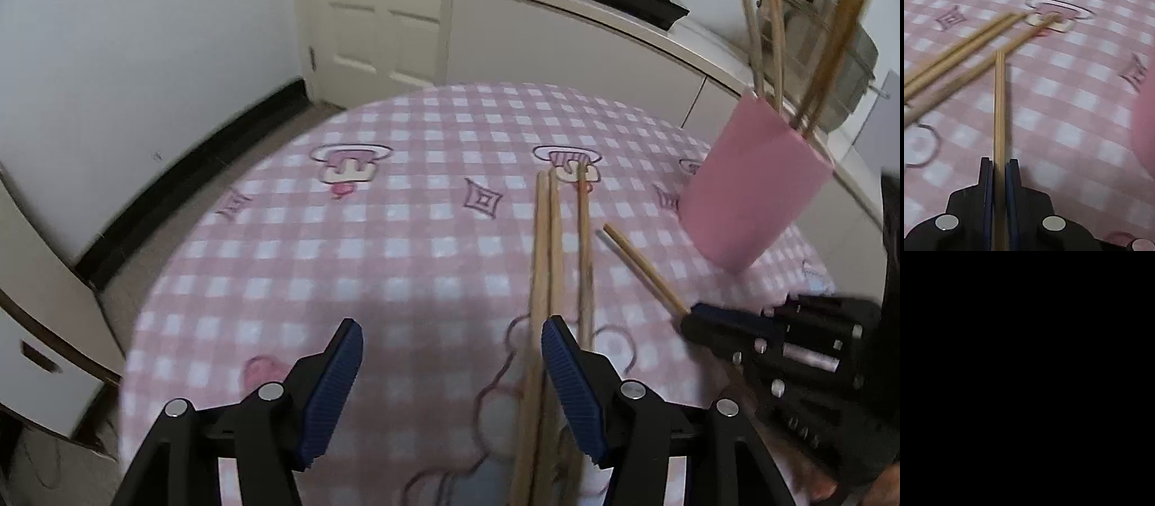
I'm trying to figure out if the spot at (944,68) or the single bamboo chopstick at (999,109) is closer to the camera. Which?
The single bamboo chopstick at (999,109).
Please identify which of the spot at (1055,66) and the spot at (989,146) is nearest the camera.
The spot at (989,146).
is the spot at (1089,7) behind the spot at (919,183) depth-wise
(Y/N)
Y.
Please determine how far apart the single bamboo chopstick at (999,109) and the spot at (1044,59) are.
2.0 inches.
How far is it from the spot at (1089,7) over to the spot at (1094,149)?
4.8 inches.
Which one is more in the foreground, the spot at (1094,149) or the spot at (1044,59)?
The spot at (1094,149).
